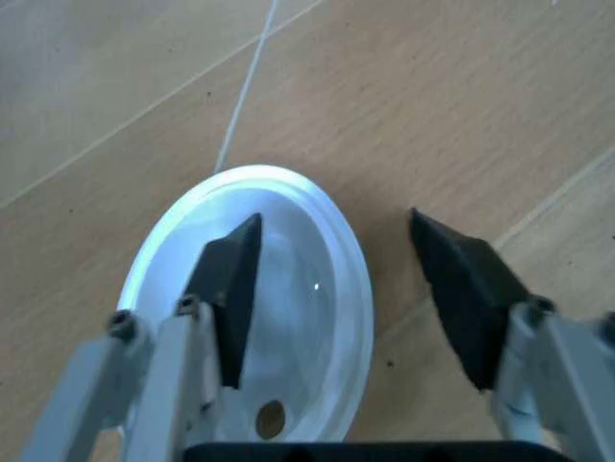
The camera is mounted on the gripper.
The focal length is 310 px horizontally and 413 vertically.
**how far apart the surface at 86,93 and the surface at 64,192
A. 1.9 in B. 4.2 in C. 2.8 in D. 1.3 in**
A

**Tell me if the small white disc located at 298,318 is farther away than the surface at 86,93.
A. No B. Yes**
A

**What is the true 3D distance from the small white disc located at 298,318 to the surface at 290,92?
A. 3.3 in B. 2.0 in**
A

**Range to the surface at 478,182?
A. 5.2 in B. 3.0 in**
A

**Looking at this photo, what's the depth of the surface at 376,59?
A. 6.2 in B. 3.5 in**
A

